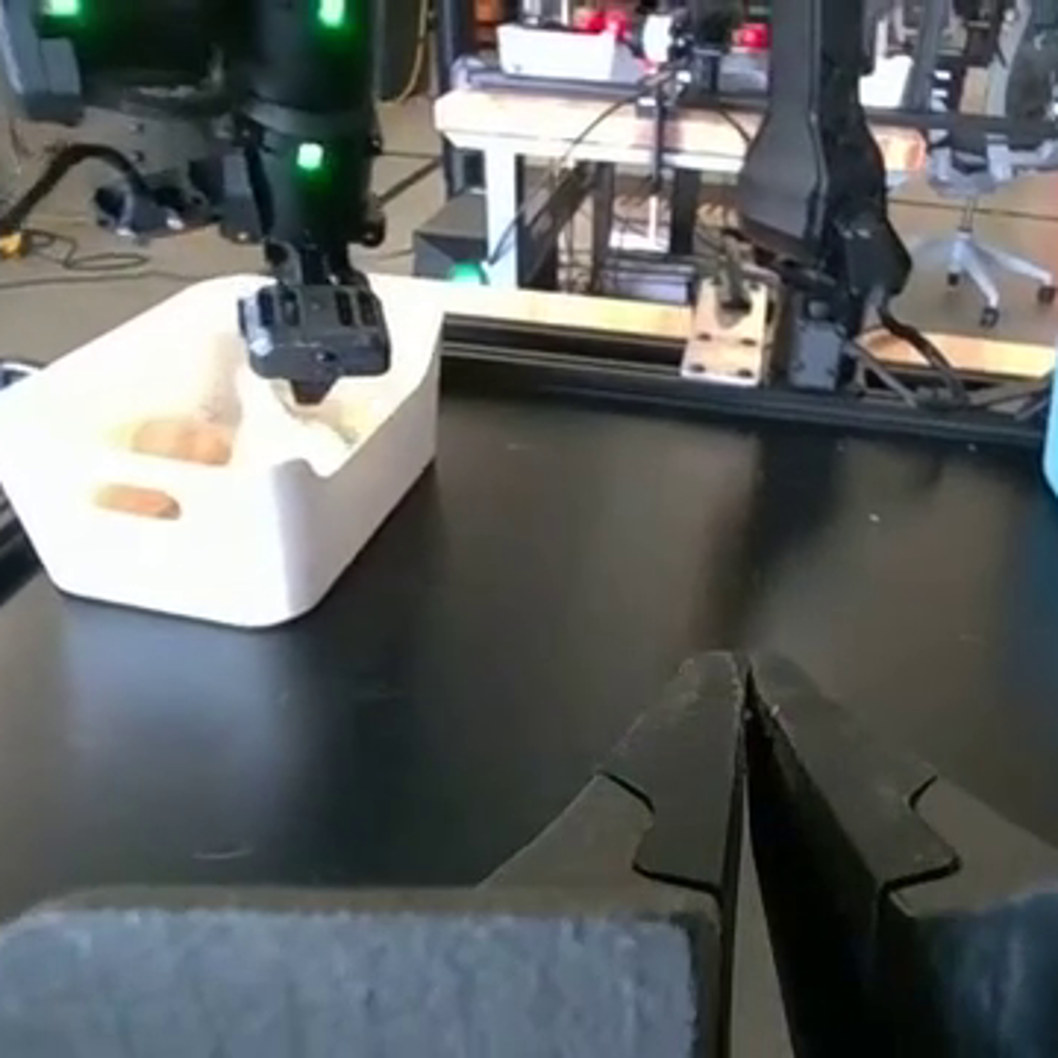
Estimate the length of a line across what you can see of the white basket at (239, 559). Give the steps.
Actual size ≈ 20.7 cm
Opposite edges: (42, 562), (436, 346)
Apparent size = √((436 - 42)² + (562 - 346)²) = 449 px
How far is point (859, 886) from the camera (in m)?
0.06
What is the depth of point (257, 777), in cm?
33.7
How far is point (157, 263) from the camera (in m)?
3.31
